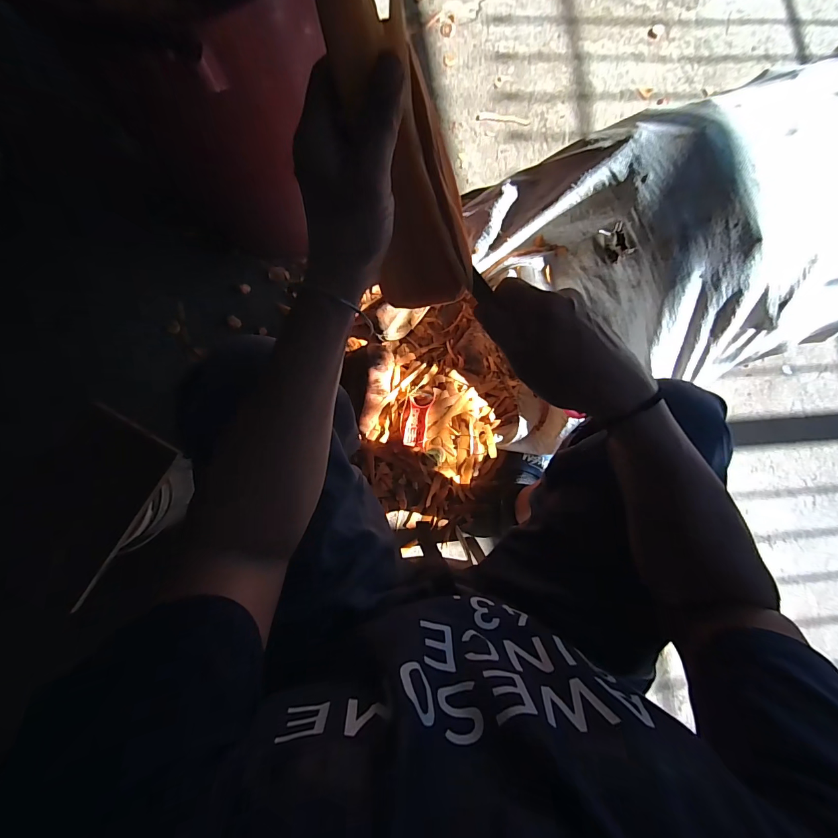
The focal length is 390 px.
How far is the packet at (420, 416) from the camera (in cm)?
81.2
